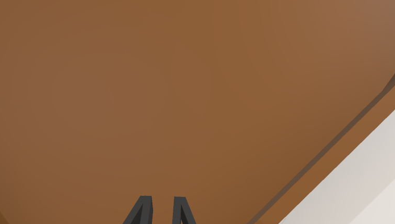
range to the tray seen at (x=173, y=105) - 22.0 centimetres
the spot at pixel (x=244, y=151) depth from viewpoint - 20.9 centimetres
front-most of the spot at pixel (x=244, y=144), the spot at pixel (x=4, y=76) - The spot at pixel (x=244, y=144)
camera depth of the spot at pixel (x=44, y=50) - 24.1 centimetres
camera-to-spot at pixel (x=338, y=83) distance - 20.7 centimetres
